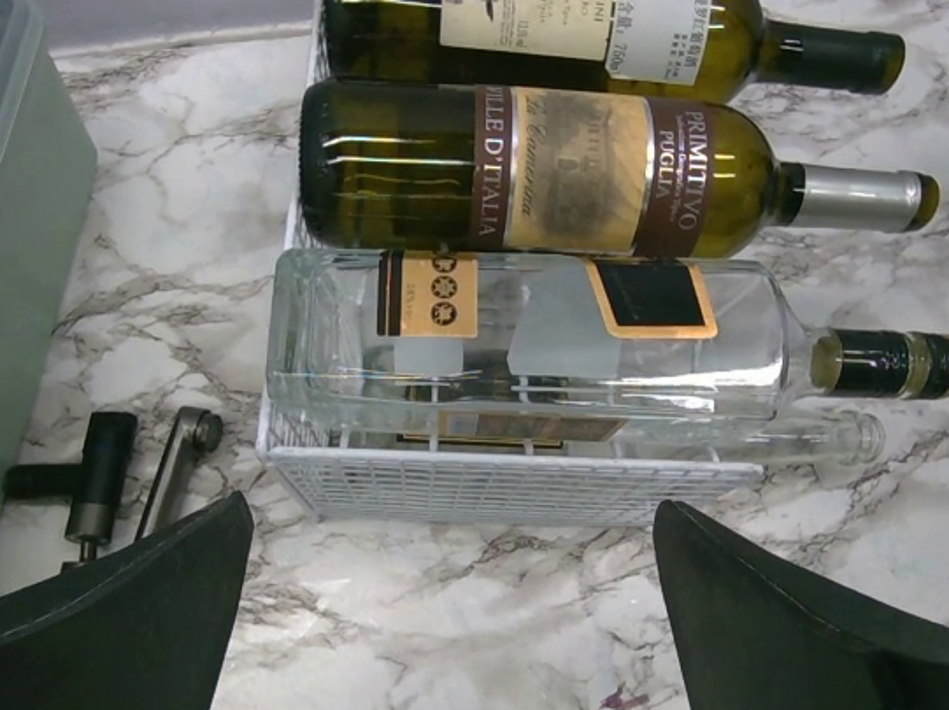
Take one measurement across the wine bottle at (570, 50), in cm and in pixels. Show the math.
True span ≈ 29.1 cm
Opposite edges: (327, 50), (904, 50)
Span in the image = 904 − 327 = 577 px
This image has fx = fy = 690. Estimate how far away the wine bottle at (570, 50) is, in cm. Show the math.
Distance = focal length × true span / span in the image = 690 × 29.1 / 577 = 34.8 cm
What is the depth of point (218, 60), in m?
0.496
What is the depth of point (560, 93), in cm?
28.9
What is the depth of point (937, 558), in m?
0.422
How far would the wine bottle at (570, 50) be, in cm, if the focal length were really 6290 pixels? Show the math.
Distance = focal length × true span / span in the image = 6290 × 29.1 / 577 = 317.2 cm
